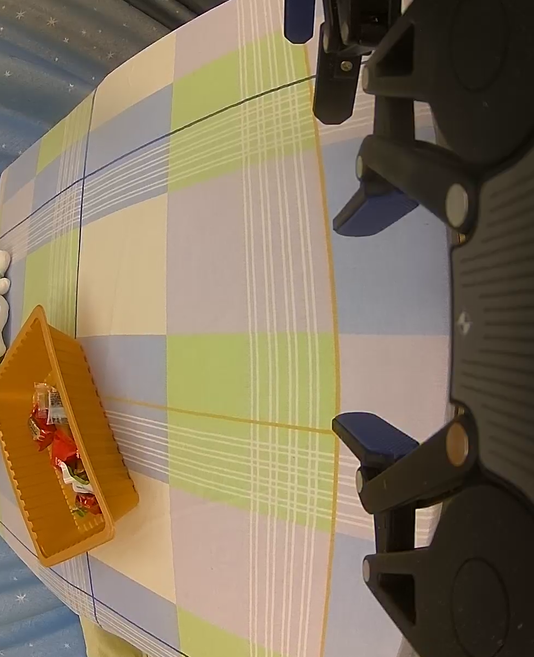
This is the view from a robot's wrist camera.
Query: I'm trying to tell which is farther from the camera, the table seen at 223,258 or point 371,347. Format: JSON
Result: {"value": "table seen at 223,258"}
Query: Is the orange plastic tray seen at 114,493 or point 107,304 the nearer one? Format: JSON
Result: {"value": "orange plastic tray seen at 114,493"}
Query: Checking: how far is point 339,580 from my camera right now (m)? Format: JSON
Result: {"value_m": 0.271}
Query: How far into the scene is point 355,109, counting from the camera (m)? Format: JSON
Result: {"value_m": 0.286}
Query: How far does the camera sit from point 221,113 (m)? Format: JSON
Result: {"value_m": 0.364}
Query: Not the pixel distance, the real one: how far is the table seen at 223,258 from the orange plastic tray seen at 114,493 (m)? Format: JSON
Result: {"value_m": 0.257}
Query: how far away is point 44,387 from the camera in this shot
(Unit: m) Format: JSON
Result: {"value_m": 0.489}
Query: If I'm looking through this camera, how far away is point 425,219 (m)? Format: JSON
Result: {"value_m": 0.258}
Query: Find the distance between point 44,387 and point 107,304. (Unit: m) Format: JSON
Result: {"value_m": 0.164}
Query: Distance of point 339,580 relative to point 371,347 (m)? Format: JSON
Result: {"value_m": 0.183}
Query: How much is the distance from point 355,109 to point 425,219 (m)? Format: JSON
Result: {"value_m": 0.109}
